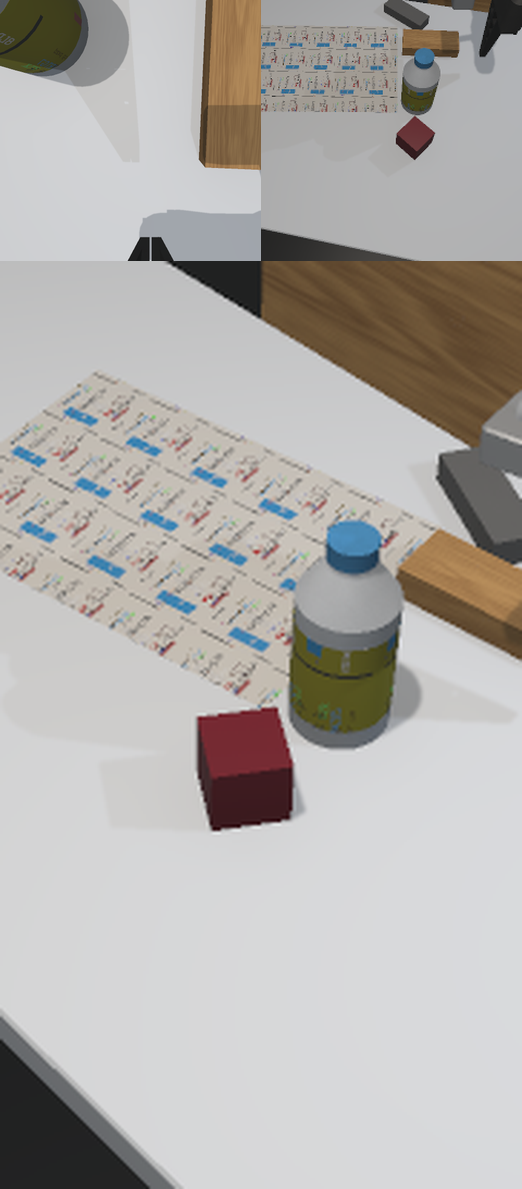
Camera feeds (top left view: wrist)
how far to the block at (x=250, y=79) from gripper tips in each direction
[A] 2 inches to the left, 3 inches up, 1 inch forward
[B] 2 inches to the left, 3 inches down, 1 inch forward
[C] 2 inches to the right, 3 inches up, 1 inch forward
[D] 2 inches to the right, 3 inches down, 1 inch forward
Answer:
[C] 2 inches to the right, 3 inches up, 1 inch forward
